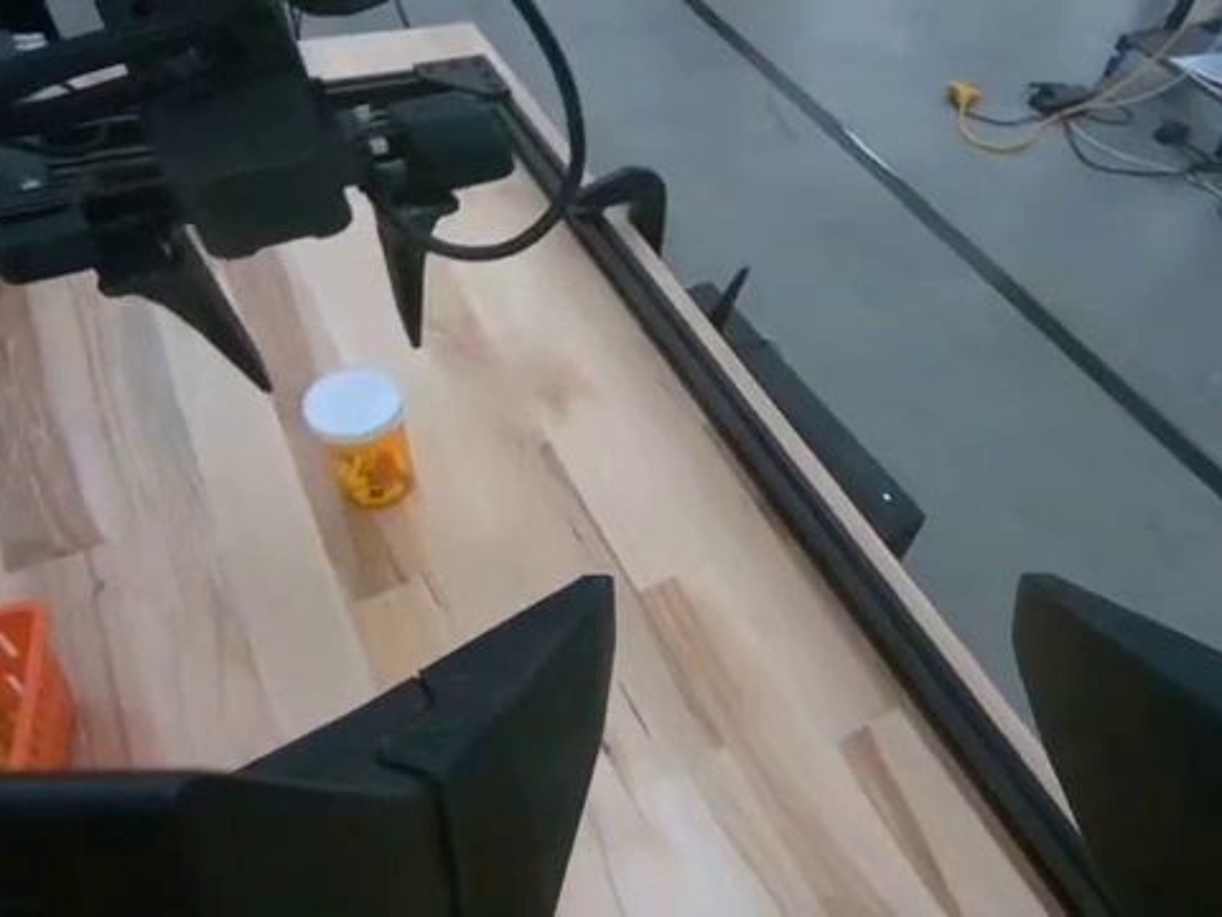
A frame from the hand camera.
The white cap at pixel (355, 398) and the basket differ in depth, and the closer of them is the basket.
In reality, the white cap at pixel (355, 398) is 45 mm wide.
